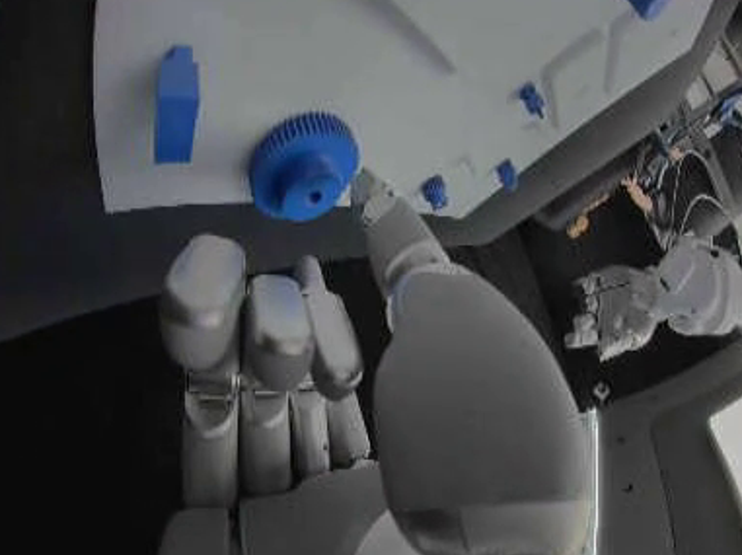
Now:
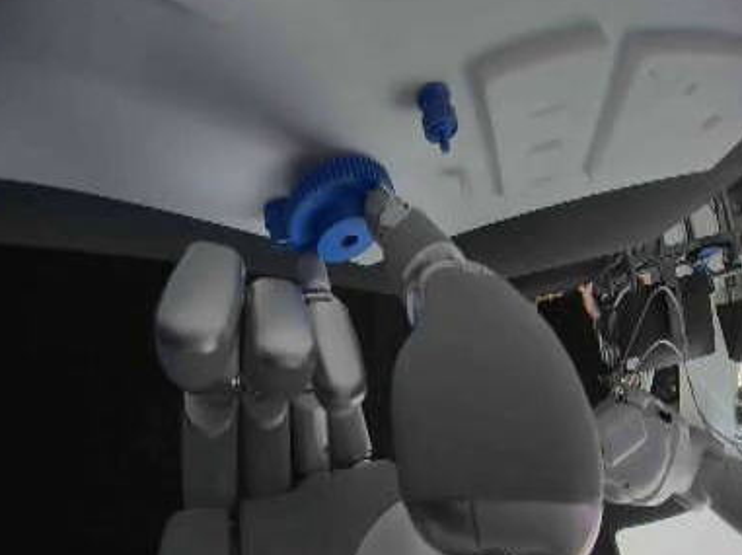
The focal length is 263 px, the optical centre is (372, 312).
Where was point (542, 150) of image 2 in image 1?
[578, 93]
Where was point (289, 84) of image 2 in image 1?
[465, 102]
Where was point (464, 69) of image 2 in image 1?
[540, 71]
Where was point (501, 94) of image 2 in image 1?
[558, 78]
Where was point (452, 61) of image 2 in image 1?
[535, 70]
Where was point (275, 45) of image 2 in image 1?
[467, 85]
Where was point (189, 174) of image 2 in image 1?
[390, 169]
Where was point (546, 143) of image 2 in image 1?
[580, 89]
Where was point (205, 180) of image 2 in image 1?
[397, 171]
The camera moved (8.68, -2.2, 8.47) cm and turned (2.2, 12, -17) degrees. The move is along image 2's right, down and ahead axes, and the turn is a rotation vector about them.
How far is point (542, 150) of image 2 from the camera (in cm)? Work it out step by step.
In image 1: (578, 93)
Lens distortion: too large to triangulate
Depth by eye ≈ 11.6 cm
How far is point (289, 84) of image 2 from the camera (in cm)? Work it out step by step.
In image 1: (465, 102)
Lens distortion: too large to triangulate
Depth by eye ≈ 7.6 cm
